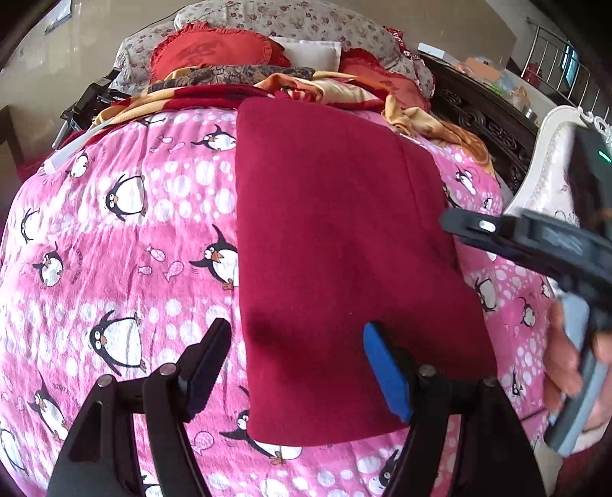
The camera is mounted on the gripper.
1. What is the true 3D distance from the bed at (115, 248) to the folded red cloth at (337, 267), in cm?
19.6
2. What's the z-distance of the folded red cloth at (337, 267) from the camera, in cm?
13.0
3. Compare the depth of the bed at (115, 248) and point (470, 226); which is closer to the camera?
point (470, 226)
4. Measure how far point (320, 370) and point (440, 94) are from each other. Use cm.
141.5
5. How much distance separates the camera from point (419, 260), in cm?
13.9
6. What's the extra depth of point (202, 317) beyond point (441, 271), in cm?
2.7
